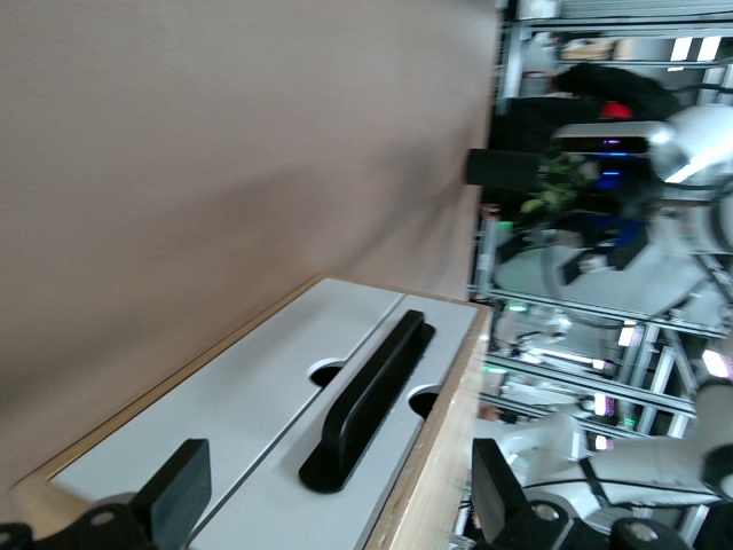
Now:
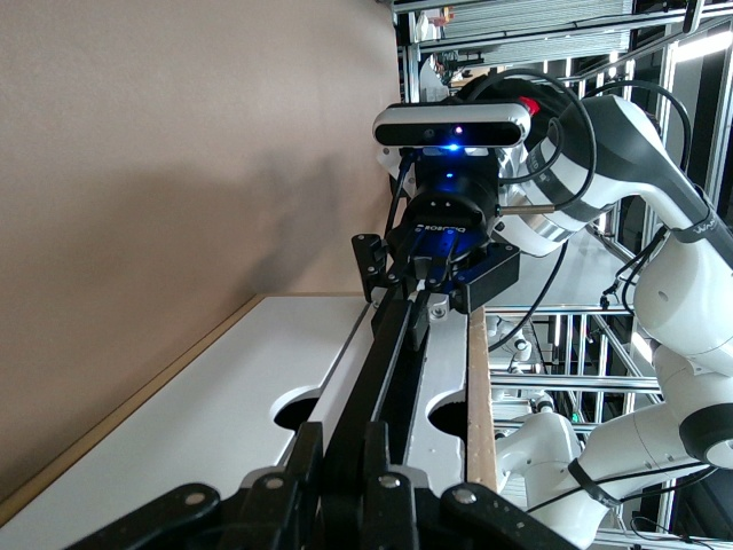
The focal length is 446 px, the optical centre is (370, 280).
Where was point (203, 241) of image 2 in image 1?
[283, 232]
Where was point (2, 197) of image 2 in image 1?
[166, 211]
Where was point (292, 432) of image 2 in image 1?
[319, 388]
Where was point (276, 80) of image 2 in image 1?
[363, 94]
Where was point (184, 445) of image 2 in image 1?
[250, 382]
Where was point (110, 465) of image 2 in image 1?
[204, 384]
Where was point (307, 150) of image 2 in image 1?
[382, 150]
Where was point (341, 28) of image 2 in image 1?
[437, 29]
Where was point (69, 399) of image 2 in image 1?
[184, 337]
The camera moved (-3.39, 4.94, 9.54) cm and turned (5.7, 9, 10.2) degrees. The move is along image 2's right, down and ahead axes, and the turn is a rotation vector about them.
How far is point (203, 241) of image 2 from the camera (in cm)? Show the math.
Same point in image 1: (283, 232)
Lens distortion: small
With the camera's turn undone = (283, 232) rotated by (-5.7, -9, -10.2) degrees = (205, 298)
Parallax in y = 298 - 241 = 57 px
Pixels from centre = 298 - 280 = 18 px
Depth = (focal length * move down - pixels from centre * move ahead) / parallax = (446 * 4.94 - 18 * 9.54) / 57 = (2203.24 - 171.72) / 57 = 2031.52 / 57 = 35.6 cm
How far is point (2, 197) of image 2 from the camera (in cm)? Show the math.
Same point in image 1: (166, 211)
Lens distortion: small
With the camera's turn undone = (166, 211) rotated by (-5.7, -9, -10.2) degrees = (70, 298)
Parallax in y = 298 - 197 = 101 px
Pixels from centre = 298 - 280 = 18 px
Depth = (focal length * move down - pixels from centre * move ahead) / parallax = (446 * 4.94 - 18 * 9.54) / 101 = (2203.24 - 171.72) / 101 = 2031.52 / 101 = 20.1 cm
